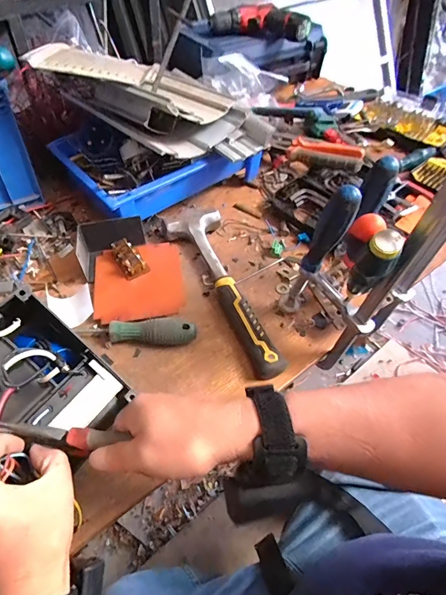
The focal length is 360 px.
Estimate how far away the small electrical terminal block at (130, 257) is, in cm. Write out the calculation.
Edges: (117, 241), (139, 276)
True size across the view ≈ 6.1 cm
Size in pixels = √((139 - 117)² + (276 - 241)²) = 41 px
Depth = focal length × true size / size in pixels = 360 × 6.1 / 41 = 53.6 cm
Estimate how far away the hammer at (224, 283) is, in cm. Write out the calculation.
Edges: (159, 217), (278, 375)
True size across the view ≈ 28.3 cm
Size in pixels = √((278 - 159)² + (375 - 217)²) = 198 px
Depth = focal length × true size / size in pixels = 360 × 28.3 / 198 = 51.5 cm
